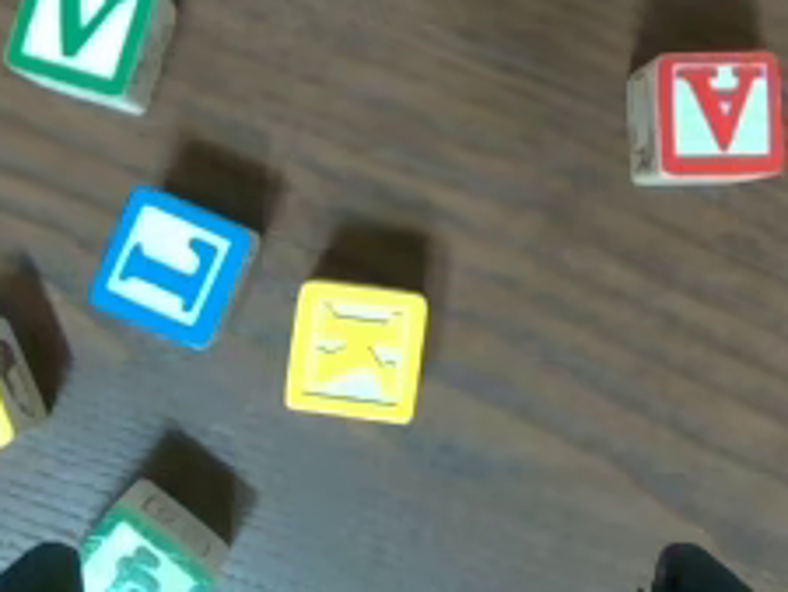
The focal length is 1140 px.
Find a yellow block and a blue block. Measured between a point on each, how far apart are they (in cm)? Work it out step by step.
Yellow block: pixel (358, 327), depth ≈ 26.5 cm
Blue block: pixel (180, 257), depth ≈ 26.5 cm
Offset in the image plane ≈ 4.5 cm
Depth offset = 26.5 − 26.5 = 0.0 cm
Straight-line distance = √(offset in the image plane² + depth offset²) = √(4.5² + 0.0²) = 4.5 cm
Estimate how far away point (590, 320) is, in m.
0.295
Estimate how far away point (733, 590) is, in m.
0.083
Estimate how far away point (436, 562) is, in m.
0.292
